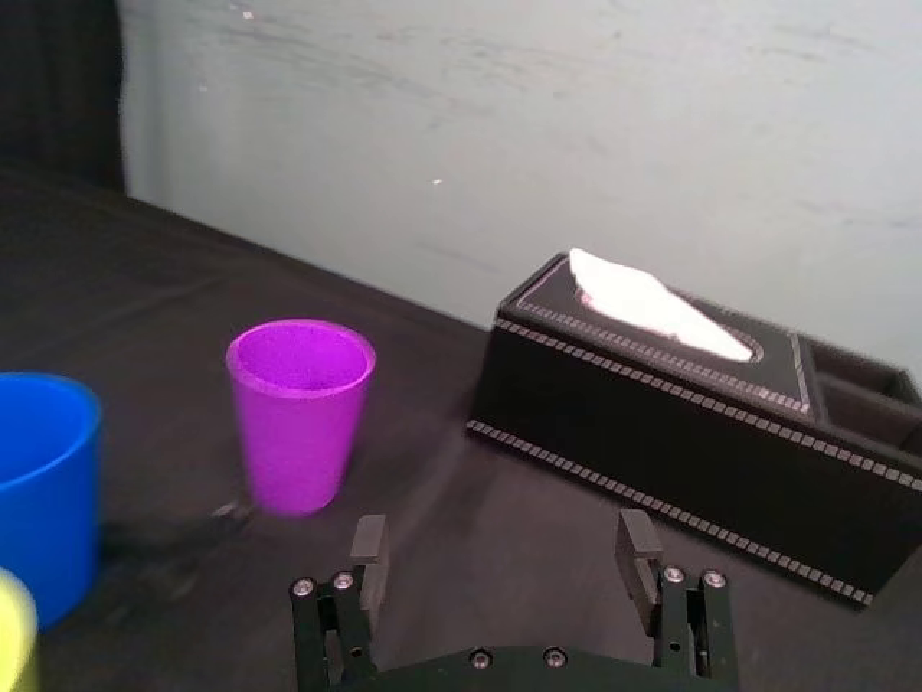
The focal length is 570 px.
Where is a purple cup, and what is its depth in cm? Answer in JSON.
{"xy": [301, 410], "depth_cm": 23.8}
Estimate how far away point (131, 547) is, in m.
0.249
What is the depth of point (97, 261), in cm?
46.8
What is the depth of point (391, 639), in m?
0.237
